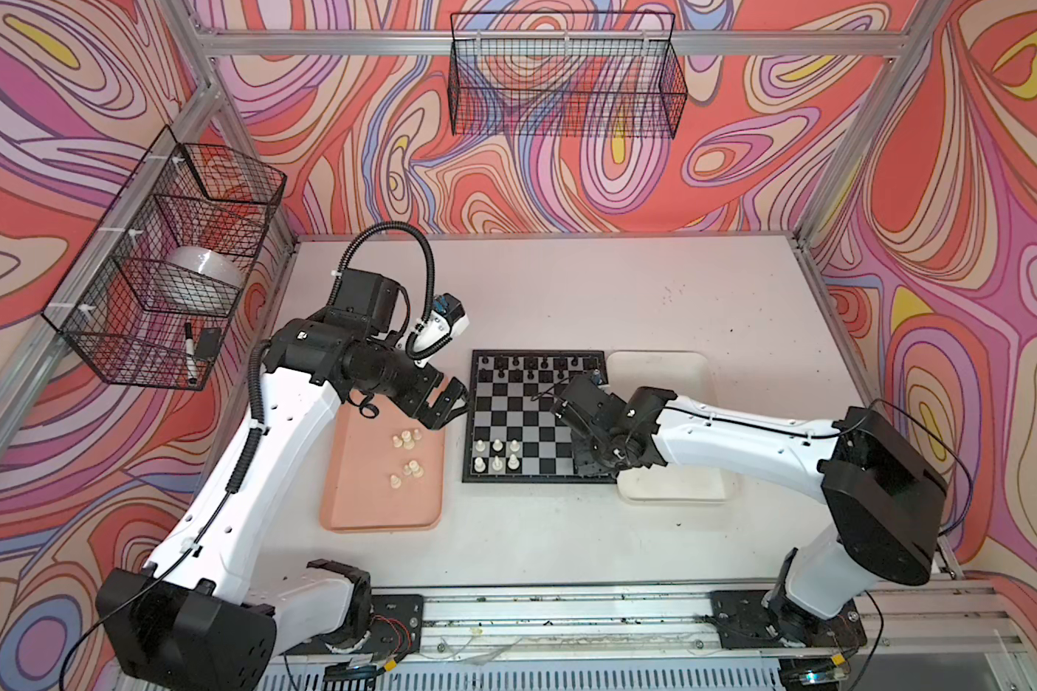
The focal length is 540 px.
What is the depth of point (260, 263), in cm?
116.0
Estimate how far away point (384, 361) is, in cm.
60.9
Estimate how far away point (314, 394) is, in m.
0.477
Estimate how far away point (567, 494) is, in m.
0.869
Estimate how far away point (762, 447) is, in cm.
51.1
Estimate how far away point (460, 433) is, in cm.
93.1
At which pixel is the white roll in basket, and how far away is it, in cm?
(188, 277), 70.6 cm
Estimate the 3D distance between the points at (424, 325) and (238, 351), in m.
0.609
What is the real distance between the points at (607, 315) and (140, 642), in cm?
86.3
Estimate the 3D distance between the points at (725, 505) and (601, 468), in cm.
24.6
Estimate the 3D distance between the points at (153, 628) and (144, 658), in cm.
2.2
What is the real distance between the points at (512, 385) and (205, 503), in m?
0.595
